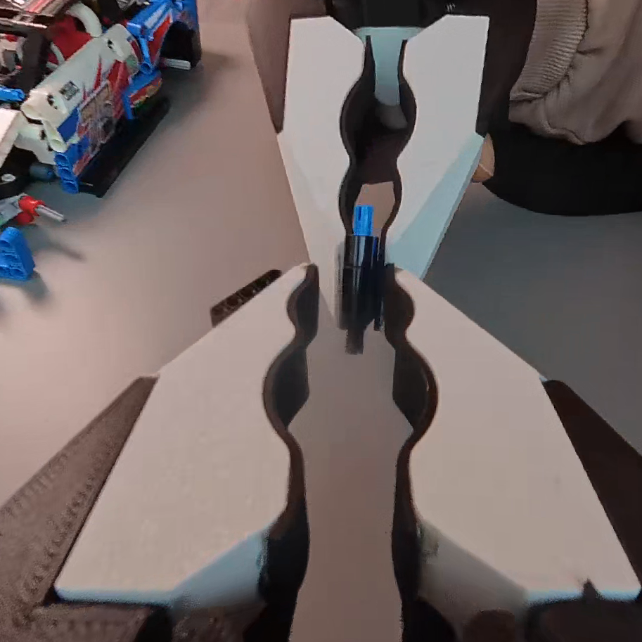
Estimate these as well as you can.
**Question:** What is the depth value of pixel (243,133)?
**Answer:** 35.0 centimetres

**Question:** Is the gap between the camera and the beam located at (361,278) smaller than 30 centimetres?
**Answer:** yes

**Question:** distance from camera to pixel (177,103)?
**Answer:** 37.0 centimetres

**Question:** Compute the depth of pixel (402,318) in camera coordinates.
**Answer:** 11.7 centimetres

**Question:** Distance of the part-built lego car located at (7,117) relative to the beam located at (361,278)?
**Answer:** 20.6 centimetres

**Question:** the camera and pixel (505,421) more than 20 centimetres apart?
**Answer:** no

